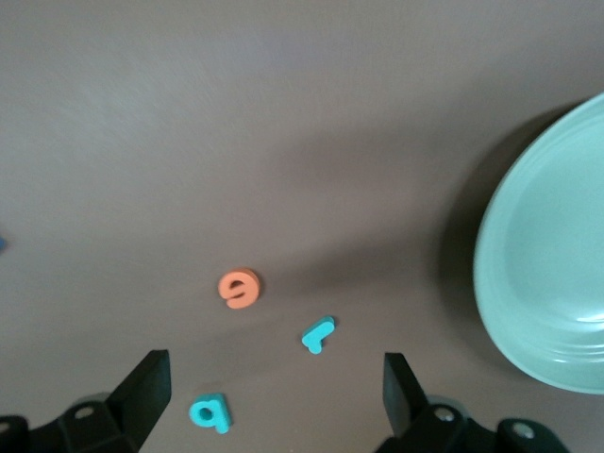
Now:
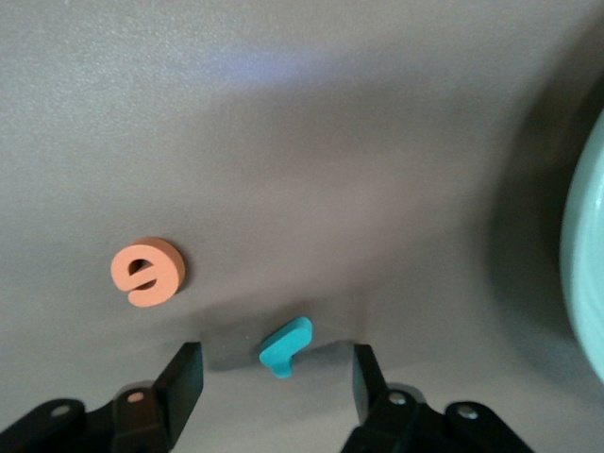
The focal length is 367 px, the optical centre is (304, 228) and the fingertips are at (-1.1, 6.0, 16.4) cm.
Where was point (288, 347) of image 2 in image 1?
[320, 334]
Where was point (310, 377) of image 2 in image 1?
[332, 353]
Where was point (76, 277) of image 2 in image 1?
[196, 291]
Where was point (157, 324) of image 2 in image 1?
[242, 319]
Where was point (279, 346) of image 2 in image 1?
[314, 334]
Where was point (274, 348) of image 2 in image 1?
[311, 335]
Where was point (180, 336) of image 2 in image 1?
[255, 327]
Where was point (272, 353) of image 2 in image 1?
[309, 338]
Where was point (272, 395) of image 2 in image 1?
[308, 366]
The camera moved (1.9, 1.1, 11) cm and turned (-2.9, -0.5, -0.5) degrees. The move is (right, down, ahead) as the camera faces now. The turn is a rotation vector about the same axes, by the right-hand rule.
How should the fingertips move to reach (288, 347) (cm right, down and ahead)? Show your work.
Match in image 1: (320, 334)
Lens distortion: small
With the camera's turn undone = (320, 334) rotated by (2.9, 0.5, 0.5) degrees = (322, 314)
Parallax in x = 322 - 288 = 34 px
Pixels from centre = 322 - 304 = 18 px
Depth = (focal length × move right - pixels from centre × move ahead) / parallax = (367 × 1.9 - 18 × 11) / 34 = (697.3 - 198) / 34 = 499.3 / 34 = 14.7 cm
Right of the camera = (x - centre x) × depth / focal length = (288 - 304) × 14.7 / 367 = -0.6 cm
Down from the camera = (y - centre y) × depth / focal length = (347 - 228) × 14.7 / 367 = 4.8 cm
Offset = (right, down, depth) - fingertips = (-0.6, 4.8, 14.7) - (-1.1, 6.0, 16.4) = (0.5, -1.2, -1.7) cm
Between the fingers? maybe
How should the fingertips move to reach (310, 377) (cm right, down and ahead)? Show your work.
Match in image 1: (332, 353)
Lens distortion: small
With the camera's turn undone = (332, 353) rotated by (2.9, 0.5, 0.5) degrees = (334, 333)
Parallax in y = 333 - 377 = -44 px
Pixels from centre = 333 - 228 = 105 px
Depth = (focal length × move down - pixels from centre × move ahead) / parallax = (367 × 1.1 - 105 × 11) / (-44) = (403.7 - 1155) / (-44) = -751.3 / (-44) = 17.1 cm
Right of the camera = (x - centre x) × depth / focal length = (310 - 304) × 17.1 / 367 = 0.3 cm
Down from the camera = (y - centre y) × depth / focal length = (377 - 228) × 17.1 / 367 = 6.9 cm
Offset = (right, down, depth) - fingertips = (0.3, 6.9, 17.1) - (-1.1, 6.0, 16.4) = (1.4, 0.9, 0.7) cm
Between the fingers? maybe
